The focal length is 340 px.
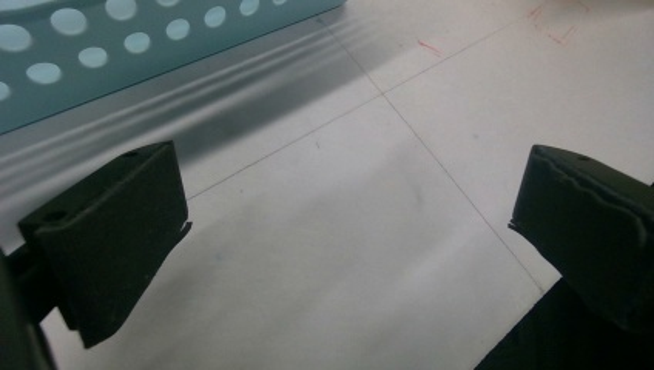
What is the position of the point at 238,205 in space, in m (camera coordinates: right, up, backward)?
(-0.033, -0.008, -0.125)

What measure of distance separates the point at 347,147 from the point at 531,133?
0.309 feet

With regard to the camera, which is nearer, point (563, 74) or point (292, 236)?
point (292, 236)

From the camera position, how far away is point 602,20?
20.6 centimetres

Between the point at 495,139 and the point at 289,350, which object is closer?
the point at 289,350

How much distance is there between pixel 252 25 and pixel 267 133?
0.05 m

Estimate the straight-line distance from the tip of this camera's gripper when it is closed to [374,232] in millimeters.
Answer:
35

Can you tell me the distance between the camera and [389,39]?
169 mm

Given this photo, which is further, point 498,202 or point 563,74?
point 563,74

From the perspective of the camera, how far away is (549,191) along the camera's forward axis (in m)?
0.07

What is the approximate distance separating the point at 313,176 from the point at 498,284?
8.5 centimetres

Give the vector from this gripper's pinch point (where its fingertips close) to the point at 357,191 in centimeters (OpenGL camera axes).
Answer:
(0.7, -0.7, -2.8)

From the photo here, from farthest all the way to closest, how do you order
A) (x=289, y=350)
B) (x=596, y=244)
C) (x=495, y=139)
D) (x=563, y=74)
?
1. (x=563, y=74)
2. (x=495, y=139)
3. (x=289, y=350)
4. (x=596, y=244)

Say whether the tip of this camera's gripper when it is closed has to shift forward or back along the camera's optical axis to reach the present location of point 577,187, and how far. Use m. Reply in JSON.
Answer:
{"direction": "back", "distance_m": 0.041}

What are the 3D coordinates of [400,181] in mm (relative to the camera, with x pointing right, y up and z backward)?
(31, 2, -141)

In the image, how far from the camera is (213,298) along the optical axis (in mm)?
112

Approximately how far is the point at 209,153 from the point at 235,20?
5.4 centimetres

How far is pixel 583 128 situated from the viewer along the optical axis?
0.17 m

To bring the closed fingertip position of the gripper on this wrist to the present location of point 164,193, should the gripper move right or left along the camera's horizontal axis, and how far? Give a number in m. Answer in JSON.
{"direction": "left", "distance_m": 0.042}

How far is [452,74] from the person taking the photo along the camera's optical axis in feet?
0.55

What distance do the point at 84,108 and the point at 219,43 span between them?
58 mm

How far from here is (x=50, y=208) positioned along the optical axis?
57mm

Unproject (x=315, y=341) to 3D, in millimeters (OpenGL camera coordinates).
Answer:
(-4, -53, -112)

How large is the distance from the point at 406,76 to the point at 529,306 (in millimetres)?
113

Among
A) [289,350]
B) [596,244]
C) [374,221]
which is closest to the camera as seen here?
[596,244]

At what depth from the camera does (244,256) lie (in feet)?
0.39

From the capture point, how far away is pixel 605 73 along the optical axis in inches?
7.43
